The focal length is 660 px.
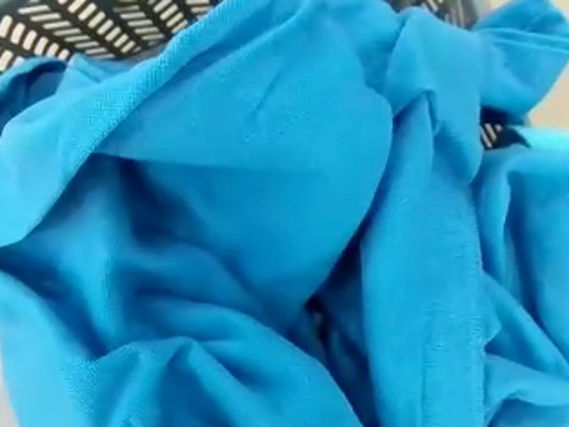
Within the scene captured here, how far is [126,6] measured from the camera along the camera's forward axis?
0.317m

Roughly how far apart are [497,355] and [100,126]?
5.81 inches

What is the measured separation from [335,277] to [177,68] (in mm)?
89

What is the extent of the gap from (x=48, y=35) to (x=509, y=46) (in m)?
0.220

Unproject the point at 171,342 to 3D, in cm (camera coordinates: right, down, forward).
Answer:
(-3.2, 3.7, 18.3)

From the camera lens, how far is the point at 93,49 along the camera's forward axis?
0.353m

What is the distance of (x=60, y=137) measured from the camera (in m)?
0.164

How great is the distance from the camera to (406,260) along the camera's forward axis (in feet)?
0.639

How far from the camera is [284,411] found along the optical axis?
17.8cm

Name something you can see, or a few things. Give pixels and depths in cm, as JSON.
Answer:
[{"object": "tops", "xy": [257, 249], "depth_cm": 19.3}]

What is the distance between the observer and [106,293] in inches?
7.12

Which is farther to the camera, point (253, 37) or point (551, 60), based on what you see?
point (551, 60)

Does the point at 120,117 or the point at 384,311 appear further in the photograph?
the point at 384,311

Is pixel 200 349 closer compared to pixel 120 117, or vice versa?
pixel 120 117

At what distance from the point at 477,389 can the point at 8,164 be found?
0.161 meters

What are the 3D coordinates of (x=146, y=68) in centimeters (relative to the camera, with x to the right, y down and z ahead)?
(-3.2, -3.5, 15.2)

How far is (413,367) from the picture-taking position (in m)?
0.195

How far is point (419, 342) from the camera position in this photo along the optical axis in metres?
0.196
